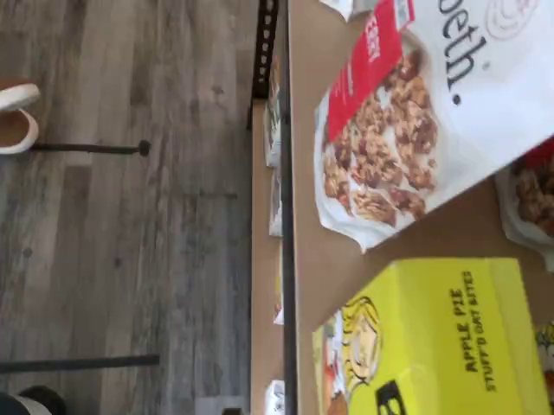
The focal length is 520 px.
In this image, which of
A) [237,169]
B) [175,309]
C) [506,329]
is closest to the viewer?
[506,329]

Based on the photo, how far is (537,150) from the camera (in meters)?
0.332

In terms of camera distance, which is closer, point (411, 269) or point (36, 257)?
point (411, 269)

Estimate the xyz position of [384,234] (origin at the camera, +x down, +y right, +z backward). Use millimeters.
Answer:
(11, 62, -320)

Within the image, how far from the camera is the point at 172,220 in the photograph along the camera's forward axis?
3.657 feet

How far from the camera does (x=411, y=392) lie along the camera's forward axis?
0.571 feet

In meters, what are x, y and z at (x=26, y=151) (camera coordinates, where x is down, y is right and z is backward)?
(-0.142, -0.561, -1.143)

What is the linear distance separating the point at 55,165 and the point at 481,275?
1.113 m

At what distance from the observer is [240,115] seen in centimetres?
123.9

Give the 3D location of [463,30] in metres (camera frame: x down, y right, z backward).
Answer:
(-0.080, 0.077, -0.225)

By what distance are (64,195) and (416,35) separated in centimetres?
100.9

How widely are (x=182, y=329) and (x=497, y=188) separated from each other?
778 millimetres

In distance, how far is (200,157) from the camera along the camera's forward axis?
1.182 m

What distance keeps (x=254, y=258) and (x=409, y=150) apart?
789 mm

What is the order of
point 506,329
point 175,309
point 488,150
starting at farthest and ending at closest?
point 175,309 → point 488,150 → point 506,329

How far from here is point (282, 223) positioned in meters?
0.416

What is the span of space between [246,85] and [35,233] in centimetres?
58.4

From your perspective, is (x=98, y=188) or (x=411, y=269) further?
(x=98, y=188)

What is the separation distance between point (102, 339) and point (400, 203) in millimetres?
862

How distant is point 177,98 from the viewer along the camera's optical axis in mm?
1238

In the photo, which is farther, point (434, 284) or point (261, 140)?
point (261, 140)

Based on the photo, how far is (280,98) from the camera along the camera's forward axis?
1.490 feet

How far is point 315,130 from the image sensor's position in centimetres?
37.0
